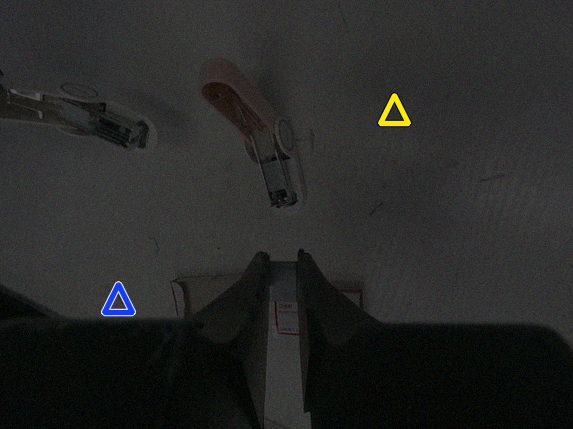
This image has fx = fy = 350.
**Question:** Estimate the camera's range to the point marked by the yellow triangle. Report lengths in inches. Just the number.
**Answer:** 8.4

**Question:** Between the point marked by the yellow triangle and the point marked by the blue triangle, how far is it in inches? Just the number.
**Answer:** 11.7

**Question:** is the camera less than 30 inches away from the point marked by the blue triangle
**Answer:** Yes.

